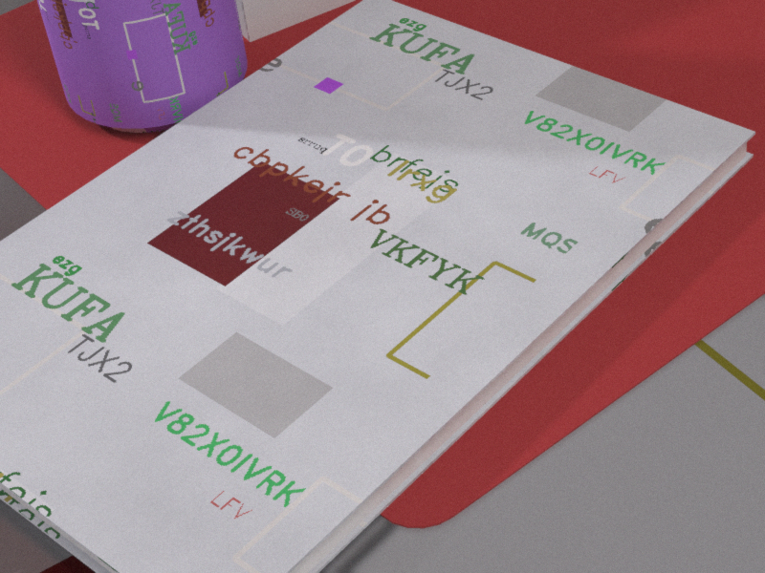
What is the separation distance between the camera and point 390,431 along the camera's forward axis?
0.365 meters

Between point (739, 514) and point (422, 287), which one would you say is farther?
point (422, 287)

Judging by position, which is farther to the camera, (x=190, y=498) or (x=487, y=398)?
(x=487, y=398)

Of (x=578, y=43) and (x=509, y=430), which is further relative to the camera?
(x=578, y=43)

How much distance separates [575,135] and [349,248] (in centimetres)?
8.7

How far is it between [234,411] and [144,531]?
0.143ft

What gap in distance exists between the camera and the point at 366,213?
0.434 metres

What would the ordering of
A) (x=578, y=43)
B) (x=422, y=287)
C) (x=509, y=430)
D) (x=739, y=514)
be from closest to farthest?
(x=739, y=514) → (x=509, y=430) → (x=422, y=287) → (x=578, y=43)

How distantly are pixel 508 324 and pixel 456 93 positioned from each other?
116mm

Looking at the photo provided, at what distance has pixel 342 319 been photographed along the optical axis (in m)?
0.399

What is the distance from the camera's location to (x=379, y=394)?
1.232ft

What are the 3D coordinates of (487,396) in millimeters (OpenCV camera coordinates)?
(28, 30, 381)

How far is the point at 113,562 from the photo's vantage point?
0.342 m

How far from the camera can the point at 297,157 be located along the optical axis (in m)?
0.460

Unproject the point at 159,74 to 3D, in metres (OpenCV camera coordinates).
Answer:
(-0.075, -0.071, 0.475)

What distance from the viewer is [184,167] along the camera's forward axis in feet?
1.515

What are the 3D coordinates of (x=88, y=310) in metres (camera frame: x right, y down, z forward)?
(-0.086, 0.007, 0.413)

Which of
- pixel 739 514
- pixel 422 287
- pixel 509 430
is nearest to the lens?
pixel 739 514

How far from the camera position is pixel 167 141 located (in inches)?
18.65

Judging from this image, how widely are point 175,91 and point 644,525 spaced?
8.94 inches

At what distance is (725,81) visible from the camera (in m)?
0.485

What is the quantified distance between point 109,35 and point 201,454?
0.165 metres

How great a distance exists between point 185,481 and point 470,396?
7.7cm
